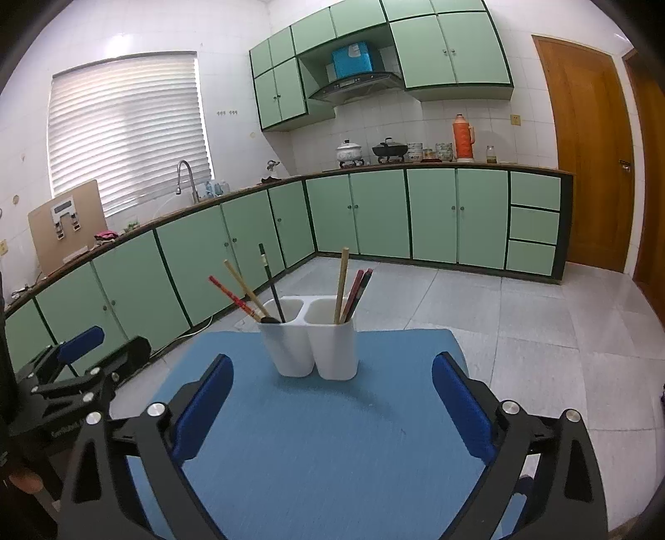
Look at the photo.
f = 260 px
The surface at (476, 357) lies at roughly 97 cm from the camera.
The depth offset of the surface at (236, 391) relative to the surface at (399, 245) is -152 cm.
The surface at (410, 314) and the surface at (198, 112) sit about 233 cm from each other.
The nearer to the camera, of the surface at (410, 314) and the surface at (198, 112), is the surface at (410, 314).
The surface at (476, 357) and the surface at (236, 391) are 101 cm apart.
